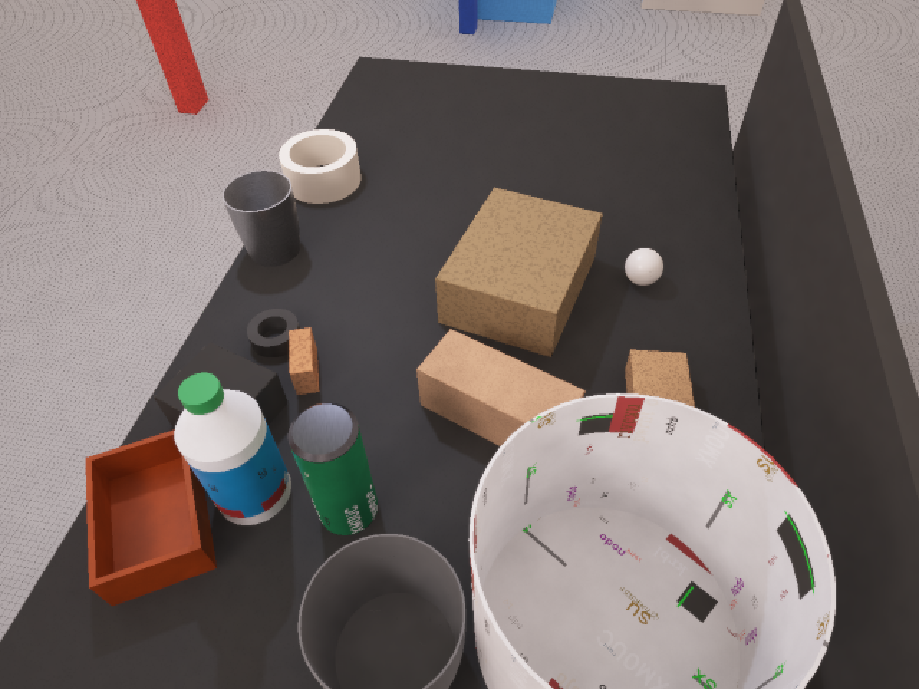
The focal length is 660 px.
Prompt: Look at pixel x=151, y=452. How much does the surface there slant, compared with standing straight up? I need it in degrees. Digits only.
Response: 0

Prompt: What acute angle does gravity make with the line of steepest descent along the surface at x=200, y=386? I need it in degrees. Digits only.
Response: 90

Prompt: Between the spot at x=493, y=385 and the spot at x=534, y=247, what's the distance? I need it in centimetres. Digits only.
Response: 18.6

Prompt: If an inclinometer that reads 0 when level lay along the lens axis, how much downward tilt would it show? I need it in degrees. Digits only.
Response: 50

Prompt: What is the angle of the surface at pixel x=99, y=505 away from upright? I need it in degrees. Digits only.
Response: 1

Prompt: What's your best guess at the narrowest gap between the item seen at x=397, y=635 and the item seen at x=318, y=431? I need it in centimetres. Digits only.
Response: 5.1

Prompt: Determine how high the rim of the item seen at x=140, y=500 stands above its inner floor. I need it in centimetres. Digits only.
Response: 3.7

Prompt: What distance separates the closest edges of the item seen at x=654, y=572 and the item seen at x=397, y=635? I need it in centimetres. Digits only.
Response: 0.6

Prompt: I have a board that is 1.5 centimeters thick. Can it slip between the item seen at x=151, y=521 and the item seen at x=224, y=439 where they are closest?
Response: no

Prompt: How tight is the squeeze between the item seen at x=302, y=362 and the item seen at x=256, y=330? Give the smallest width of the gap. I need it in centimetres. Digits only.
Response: 0.5

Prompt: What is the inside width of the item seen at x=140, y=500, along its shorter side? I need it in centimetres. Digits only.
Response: 7.6

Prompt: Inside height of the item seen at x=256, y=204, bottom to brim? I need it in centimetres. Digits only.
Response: 8.4

